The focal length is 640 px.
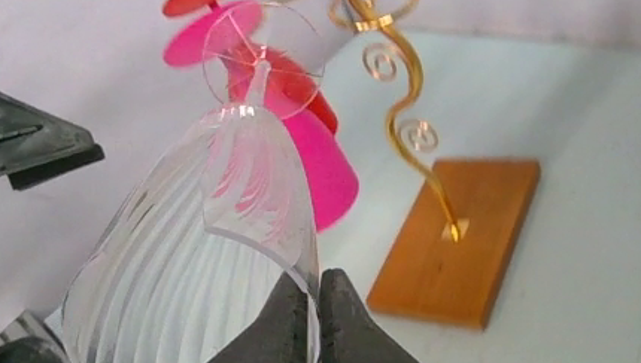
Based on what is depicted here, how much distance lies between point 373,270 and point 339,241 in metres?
0.07

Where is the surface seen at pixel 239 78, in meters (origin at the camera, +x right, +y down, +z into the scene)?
(-0.052, -0.066, 0.411)

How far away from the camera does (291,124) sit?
46.3cm

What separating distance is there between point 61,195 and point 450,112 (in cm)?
54.3

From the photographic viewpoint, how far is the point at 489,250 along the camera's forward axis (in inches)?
24.37

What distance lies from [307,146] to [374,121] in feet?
1.44

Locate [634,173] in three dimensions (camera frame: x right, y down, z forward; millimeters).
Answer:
(315, -8, 645)

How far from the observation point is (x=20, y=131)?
0.44 m

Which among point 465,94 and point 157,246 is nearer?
point 157,246

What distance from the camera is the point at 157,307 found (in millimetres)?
152

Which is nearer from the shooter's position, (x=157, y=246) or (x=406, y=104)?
(x=157, y=246)

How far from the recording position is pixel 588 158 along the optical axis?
685mm

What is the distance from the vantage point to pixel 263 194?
6.66 inches

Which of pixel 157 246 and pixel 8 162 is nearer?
pixel 157 246

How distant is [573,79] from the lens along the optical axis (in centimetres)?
79.3

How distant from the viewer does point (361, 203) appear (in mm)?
777

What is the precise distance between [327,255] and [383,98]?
29.5 centimetres
